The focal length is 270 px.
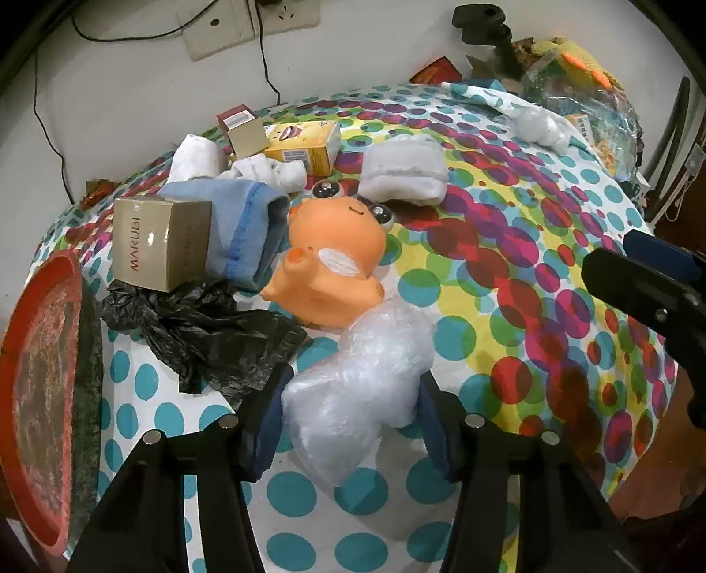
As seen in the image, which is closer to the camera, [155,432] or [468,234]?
[155,432]

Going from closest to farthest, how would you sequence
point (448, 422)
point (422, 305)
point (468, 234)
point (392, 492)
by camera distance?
point (448, 422)
point (392, 492)
point (422, 305)
point (468, 234)

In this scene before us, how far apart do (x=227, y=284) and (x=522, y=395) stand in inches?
6.46

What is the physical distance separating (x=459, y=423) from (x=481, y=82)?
0.486m

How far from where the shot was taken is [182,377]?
0.117 m

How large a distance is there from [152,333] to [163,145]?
13.36 inches

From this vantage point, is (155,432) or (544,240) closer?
(155,432)

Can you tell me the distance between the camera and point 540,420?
0.107 m

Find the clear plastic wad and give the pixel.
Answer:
(358, 388)

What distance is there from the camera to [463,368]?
0.126 m

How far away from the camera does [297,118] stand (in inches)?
10.72

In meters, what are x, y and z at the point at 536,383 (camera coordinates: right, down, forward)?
(0.099, 0.045, 0.117)

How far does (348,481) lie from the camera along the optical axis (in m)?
0.105

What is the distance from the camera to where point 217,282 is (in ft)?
0.410

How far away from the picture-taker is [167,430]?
11.8 centimetres

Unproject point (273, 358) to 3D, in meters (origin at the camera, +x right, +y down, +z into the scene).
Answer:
(-0.040, 0.030, 0.132)

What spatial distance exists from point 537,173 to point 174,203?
0.289 m

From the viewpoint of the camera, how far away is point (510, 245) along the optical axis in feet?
0.524
